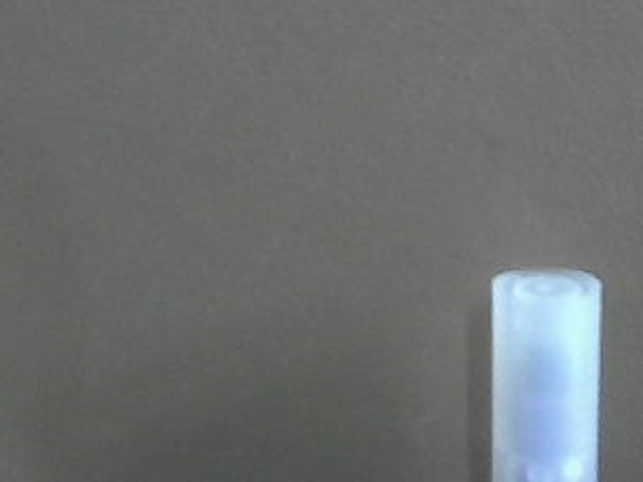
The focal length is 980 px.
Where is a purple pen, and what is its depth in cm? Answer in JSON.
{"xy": [548, 311], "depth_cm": 14.3}
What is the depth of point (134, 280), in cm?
15.4
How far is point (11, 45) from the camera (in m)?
0.15
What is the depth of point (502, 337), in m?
0.15
